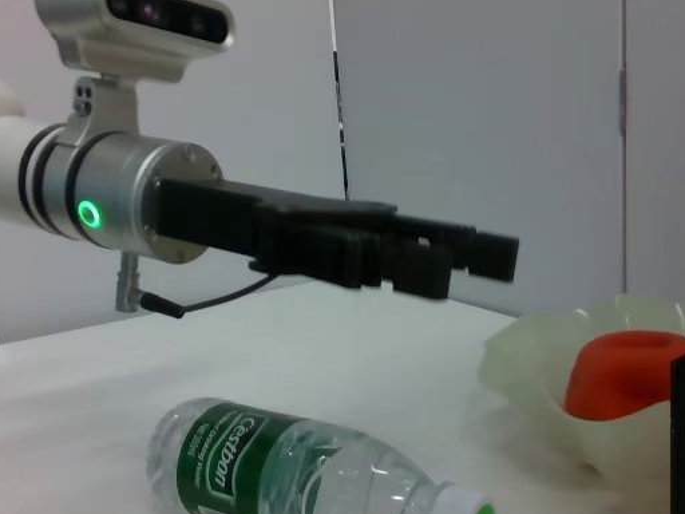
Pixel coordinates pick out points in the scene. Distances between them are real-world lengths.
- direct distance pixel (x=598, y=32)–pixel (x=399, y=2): 26 centimeters
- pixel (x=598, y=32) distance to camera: 62 centimeters
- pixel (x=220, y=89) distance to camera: 88 centimeters
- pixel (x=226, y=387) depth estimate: 62 centimeters
